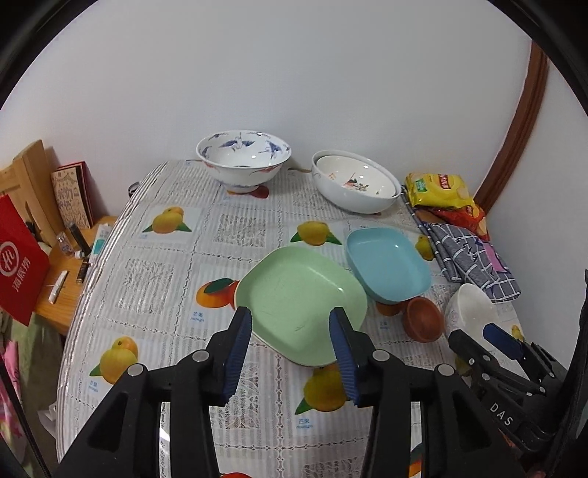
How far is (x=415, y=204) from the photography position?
19.01 inches

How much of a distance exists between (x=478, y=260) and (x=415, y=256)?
0.709 feet

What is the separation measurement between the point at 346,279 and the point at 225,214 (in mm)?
226

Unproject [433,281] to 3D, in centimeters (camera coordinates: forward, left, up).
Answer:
(35.9, -26.5, -4.7)

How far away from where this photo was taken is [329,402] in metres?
0.211

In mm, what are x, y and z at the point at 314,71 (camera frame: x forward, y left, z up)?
(352, -49, 382)

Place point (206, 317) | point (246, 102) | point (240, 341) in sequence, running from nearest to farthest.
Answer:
point (240, 341), point (206, 317), point (246, 102)

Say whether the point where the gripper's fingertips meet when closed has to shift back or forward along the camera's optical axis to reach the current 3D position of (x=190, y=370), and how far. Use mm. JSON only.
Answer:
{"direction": "back", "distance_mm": 65}

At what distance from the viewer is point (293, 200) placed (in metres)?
0.428

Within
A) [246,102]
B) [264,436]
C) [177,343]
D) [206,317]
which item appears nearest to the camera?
[264,436]

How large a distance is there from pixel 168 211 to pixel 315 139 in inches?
14.06

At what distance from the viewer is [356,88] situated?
14.95 inches

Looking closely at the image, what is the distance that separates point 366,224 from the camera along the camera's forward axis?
0.410 m

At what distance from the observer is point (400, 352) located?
0.263 m

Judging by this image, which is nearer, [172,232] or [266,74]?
[172,232]

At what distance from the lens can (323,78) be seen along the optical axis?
0.364 metres

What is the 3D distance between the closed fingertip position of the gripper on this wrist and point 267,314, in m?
0.139

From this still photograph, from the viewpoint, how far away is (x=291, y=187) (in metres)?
0.463

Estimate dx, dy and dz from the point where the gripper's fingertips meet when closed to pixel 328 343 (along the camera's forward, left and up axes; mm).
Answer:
(119, -45, -67)

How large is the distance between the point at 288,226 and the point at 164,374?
0.325 m

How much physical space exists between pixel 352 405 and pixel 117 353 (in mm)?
283

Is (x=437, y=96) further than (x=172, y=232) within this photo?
Yes

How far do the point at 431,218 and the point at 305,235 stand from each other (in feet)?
1.190

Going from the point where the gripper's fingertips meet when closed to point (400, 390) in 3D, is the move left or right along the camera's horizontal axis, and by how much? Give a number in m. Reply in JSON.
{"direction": "right", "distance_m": 0.036}

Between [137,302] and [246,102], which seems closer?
[137,302]

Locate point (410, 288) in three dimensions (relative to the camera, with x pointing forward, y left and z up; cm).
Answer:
(32.8, -19.5, -5.2)

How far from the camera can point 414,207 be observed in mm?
497
